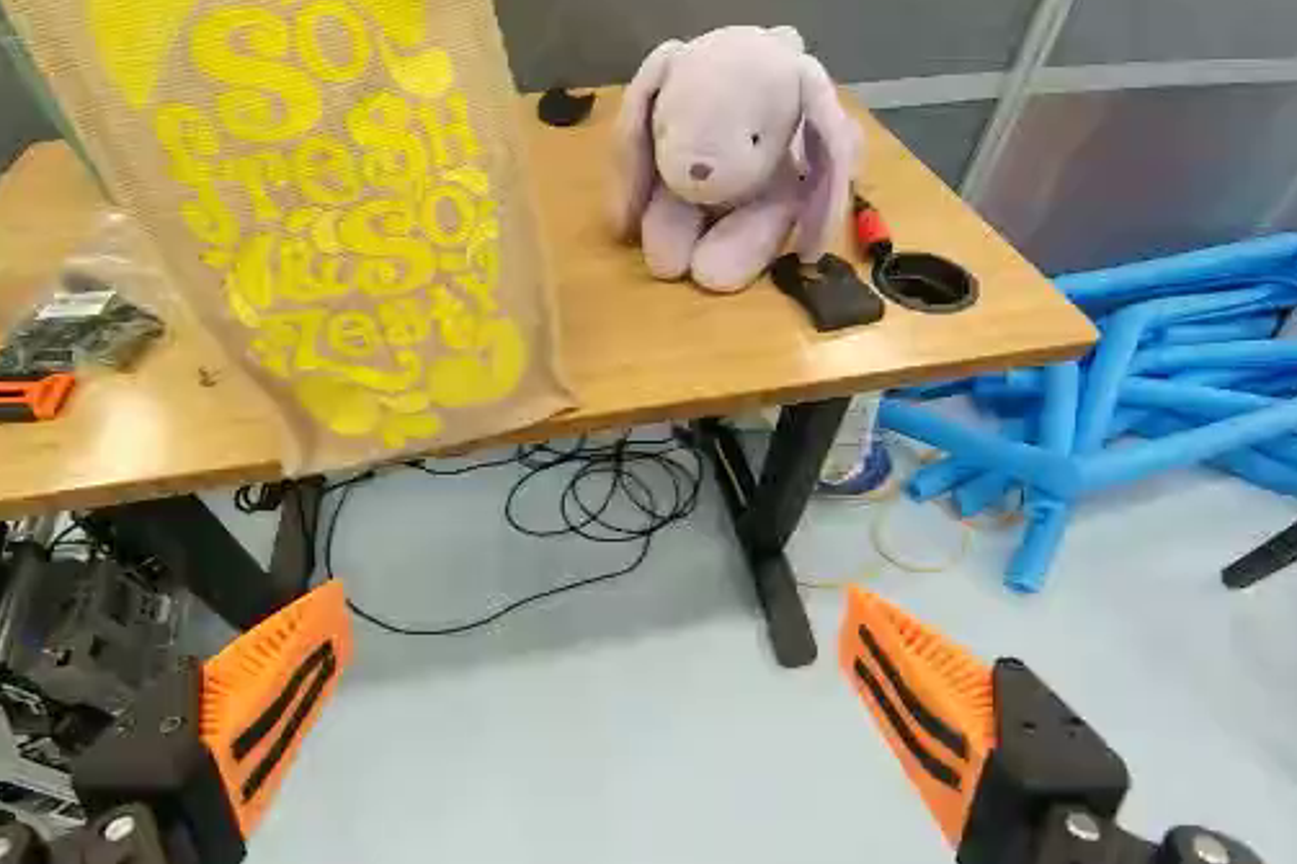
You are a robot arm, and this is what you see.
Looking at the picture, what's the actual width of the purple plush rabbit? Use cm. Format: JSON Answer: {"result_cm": 18.8}
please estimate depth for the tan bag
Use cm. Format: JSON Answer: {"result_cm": 29.9}
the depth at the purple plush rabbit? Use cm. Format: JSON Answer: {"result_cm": 47.0}
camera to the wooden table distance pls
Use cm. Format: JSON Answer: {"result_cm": 49.7}
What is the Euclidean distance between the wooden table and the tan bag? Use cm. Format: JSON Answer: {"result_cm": 36.2}
